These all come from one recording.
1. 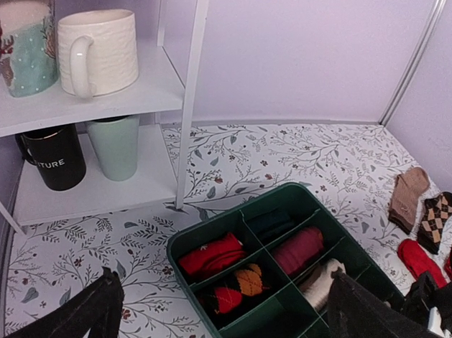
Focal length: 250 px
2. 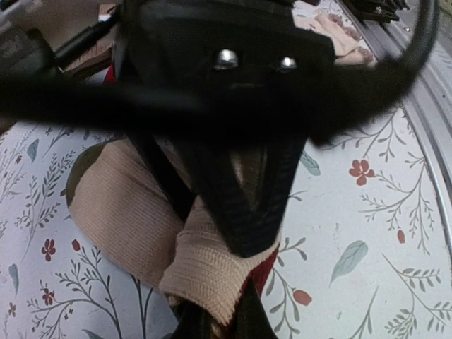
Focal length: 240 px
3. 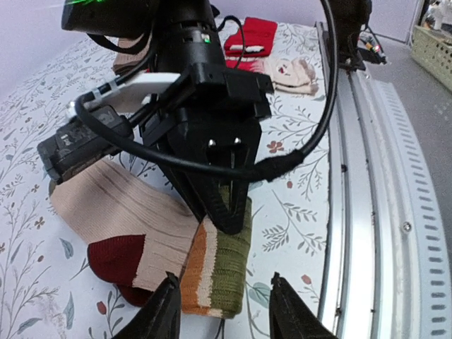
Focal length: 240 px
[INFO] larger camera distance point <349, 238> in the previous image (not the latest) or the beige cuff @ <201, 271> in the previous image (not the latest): Point <349, 238> in the previous image (not the latest).
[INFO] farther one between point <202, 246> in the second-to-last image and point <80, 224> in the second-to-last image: Point <80, 224> in the second-to-last image.
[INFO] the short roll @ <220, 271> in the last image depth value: 129 millimetres.
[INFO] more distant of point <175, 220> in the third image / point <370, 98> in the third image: Point <370, 98> in the third image.
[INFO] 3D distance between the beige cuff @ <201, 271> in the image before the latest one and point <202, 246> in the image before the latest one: 10 millimetres.
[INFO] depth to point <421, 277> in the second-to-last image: 98 millimetres.
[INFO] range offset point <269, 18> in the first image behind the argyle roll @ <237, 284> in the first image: 190 millimetres.
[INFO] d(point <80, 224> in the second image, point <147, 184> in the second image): 62 millimetres.
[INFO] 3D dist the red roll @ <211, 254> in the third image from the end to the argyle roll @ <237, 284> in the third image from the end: 52 millimetres.
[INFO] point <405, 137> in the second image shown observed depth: 146 millimetres.
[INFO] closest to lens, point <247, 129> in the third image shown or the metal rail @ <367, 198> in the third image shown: Point <247, 129> in the third image shown.
